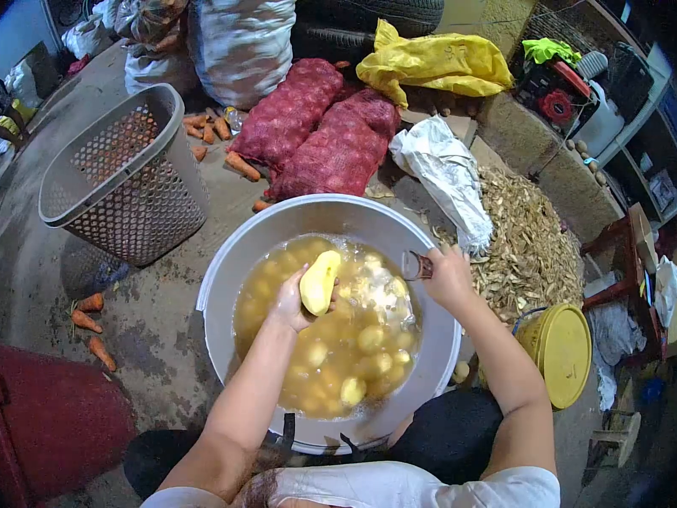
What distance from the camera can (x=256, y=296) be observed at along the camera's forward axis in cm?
61.8

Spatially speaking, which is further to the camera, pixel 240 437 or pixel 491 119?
pixel 491 119

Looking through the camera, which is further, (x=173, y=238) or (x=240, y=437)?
(x=173, y=238)

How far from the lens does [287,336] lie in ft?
1.199

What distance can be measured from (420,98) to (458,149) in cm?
30.8

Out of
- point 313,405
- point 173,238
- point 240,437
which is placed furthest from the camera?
point 173,238

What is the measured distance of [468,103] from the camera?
0.929 metres

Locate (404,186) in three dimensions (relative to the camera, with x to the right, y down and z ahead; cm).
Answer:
(23.9, -24.3, 89.6)

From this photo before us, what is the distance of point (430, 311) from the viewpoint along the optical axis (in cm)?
63.9

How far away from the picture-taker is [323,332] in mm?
604

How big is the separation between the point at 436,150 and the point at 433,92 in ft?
1.135

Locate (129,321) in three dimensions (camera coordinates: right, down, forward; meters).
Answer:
(-0.648, 0.210, 0.596)

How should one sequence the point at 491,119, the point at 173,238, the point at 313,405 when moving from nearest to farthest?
the point at 313,405 < the point at 173,238 < the point at 491,119

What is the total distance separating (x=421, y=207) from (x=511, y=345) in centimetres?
64.9

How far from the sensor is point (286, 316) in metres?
0.366

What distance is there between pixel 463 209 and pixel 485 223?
0.278 ft

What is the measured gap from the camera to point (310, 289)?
1.256 ft

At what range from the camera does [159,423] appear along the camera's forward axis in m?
0.508

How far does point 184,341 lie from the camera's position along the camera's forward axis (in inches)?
24.29

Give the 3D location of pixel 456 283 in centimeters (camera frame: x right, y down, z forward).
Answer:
(18.6, 4.5, 37.9)

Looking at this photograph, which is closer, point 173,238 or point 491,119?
point 173,238

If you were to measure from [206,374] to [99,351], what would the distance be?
1.279 feet

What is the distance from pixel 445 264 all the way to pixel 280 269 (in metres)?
0.419
